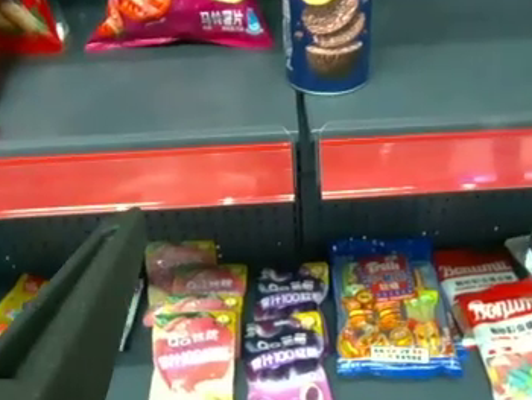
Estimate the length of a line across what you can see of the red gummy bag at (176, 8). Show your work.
Actual size ≈ 13.2 cm
Edge pixels: (106, 9), (256, 7)
Size in pixels = √((256 - 106)² + (9 - 7)²) = 150 px
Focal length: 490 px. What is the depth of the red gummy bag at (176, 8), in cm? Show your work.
Distance = focal length × actual size / size in pixels = 490 × 13.2 / 150 = 43.1 cm
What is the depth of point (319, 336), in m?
0.678
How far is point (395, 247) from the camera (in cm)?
76.7
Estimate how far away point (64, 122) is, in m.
0.343
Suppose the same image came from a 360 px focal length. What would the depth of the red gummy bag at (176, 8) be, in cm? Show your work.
Distance = focal length × actual size / size in pixels = 360 × 13.2 / 150 = 31.7 cm
